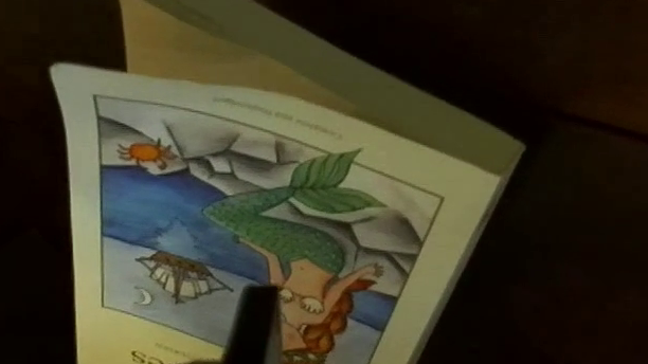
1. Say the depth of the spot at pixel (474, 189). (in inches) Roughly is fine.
9 in.
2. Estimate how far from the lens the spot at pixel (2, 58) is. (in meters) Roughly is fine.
0.42 m.
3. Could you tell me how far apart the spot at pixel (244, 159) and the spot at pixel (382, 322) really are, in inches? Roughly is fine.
3 in.
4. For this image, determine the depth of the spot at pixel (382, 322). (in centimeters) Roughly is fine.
28 cm.
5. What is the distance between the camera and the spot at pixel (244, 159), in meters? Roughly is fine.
0.25 m.
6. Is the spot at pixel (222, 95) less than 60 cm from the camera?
Yes.
